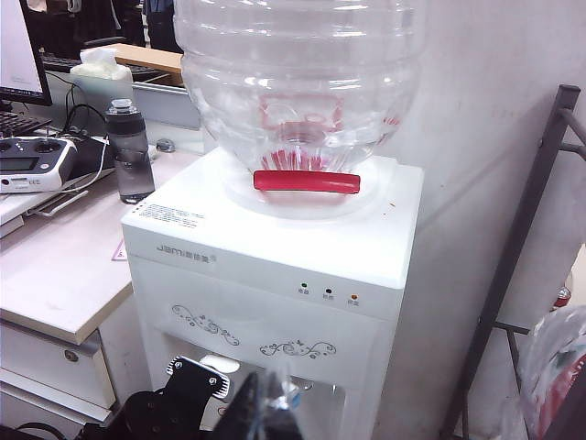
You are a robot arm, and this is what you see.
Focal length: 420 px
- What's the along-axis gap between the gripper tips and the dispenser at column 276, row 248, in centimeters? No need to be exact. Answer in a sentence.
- The remaining forward travel before the fingers are even with the dispenser at column 276, row 248 is 26 centimeters.
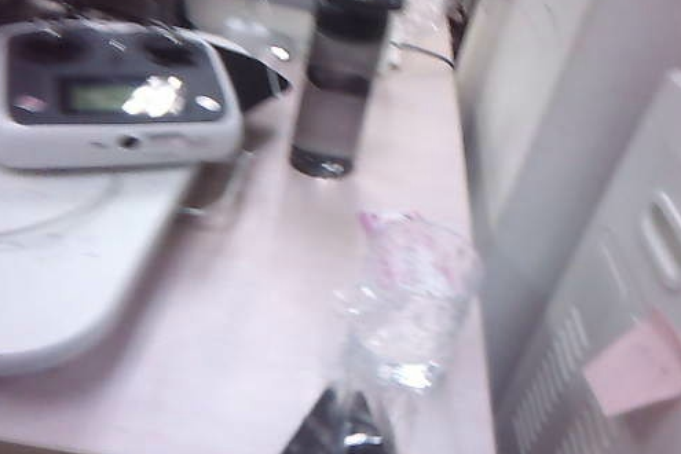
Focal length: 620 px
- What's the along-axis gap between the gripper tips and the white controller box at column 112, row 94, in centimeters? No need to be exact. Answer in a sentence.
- The remaining forward travel before the fingers are even with the white controller box at column 112, row 94 is 36 centimeters.
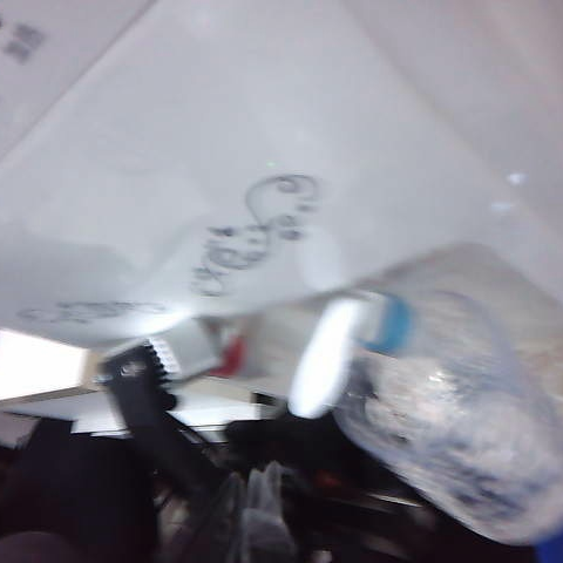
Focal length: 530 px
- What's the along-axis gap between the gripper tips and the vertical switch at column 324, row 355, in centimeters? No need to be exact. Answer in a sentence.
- The remaining forward travel before the fingers are even with the vertical switch at column 324, row 355 is 9 centimeters.
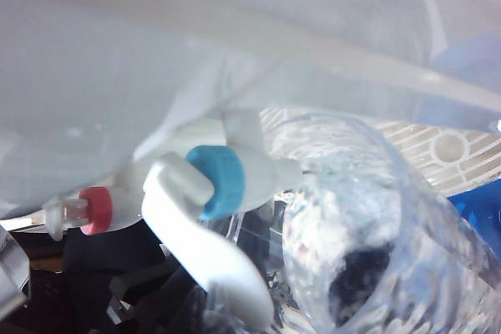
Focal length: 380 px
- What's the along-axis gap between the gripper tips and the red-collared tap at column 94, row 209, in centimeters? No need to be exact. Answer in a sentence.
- The remaining forward travel before the fingers are even with the red-collared tap at column 94, row 209 is 9 centimeters.
